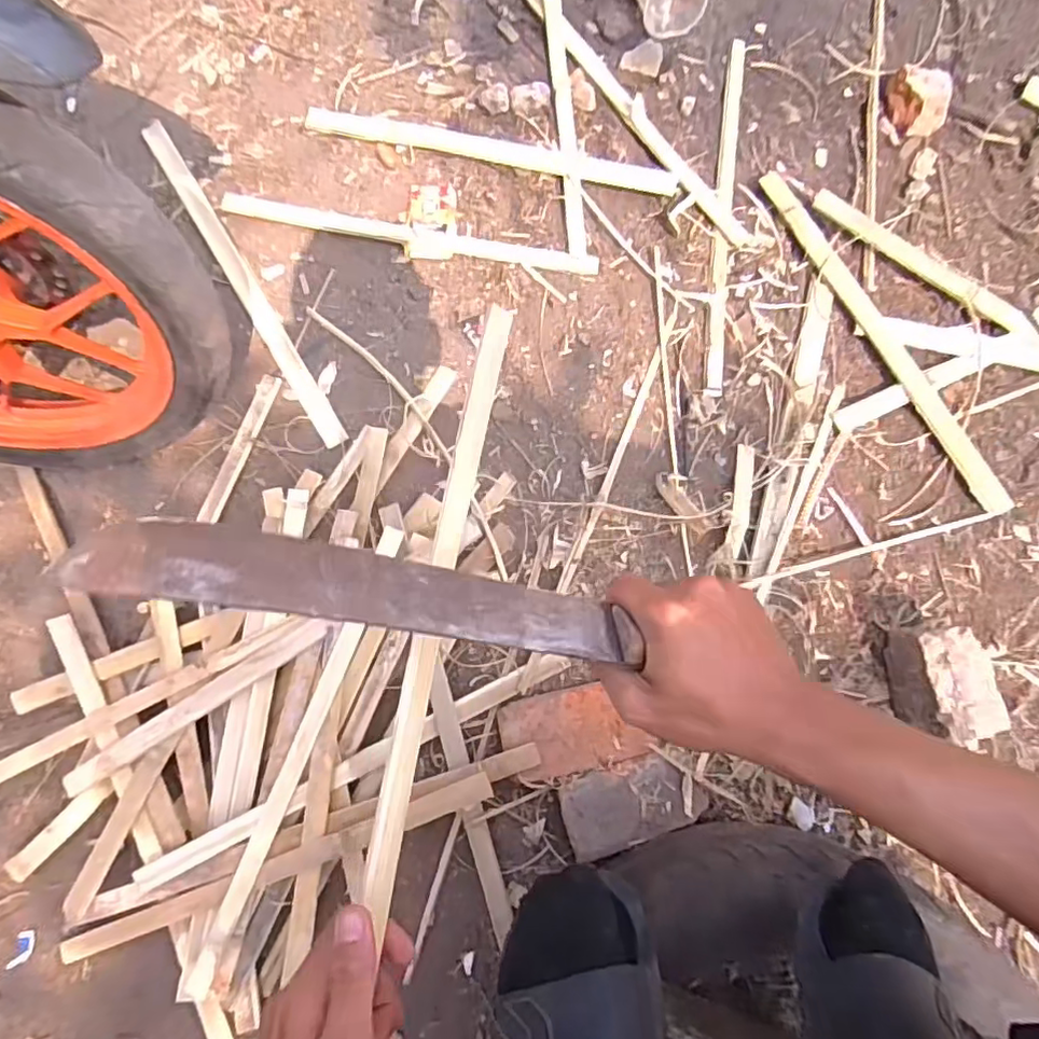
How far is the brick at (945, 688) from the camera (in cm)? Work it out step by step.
Edge pixels: (889, 700), (1004, 701)
Physical span ≈ 13.0 cm
Apparent span = √((1004 − 889)² + (701 − 700)²) = 115 px
Focal length ≈ 620 px
Depth = focal length × physical span / apparent span = 620 × 13.0 / 115 = 70.1 cm
